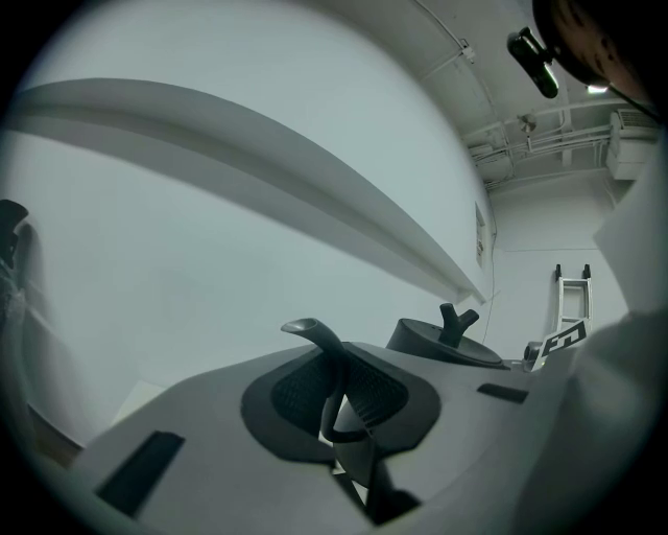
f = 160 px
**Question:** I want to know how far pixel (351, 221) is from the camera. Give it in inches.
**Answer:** Maybe 23 inches.

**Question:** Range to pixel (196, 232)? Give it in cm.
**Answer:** About 33 centimetres from the camera.

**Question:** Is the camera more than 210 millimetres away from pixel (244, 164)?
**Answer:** Yes.

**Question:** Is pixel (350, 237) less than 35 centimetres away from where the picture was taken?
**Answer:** No.

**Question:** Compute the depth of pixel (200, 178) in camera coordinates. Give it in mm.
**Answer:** That's 325 millimetres.

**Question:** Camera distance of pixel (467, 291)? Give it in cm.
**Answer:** I'd estimate 110 centimetres.

